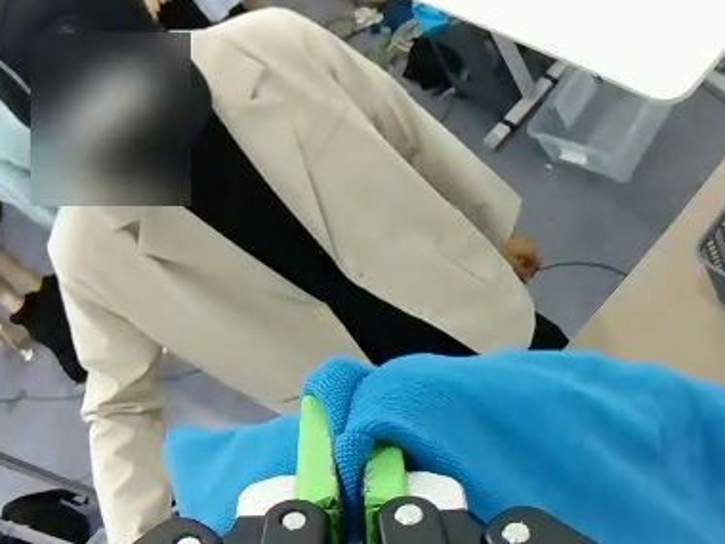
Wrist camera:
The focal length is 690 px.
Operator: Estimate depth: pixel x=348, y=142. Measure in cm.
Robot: 67.4 cm
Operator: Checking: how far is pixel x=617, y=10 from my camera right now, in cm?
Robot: 124.1 cm
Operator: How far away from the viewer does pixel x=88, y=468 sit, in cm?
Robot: 276.0 cm
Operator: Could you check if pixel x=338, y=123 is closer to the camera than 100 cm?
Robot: yes
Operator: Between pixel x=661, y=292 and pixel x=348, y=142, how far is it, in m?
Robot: 0.531 m
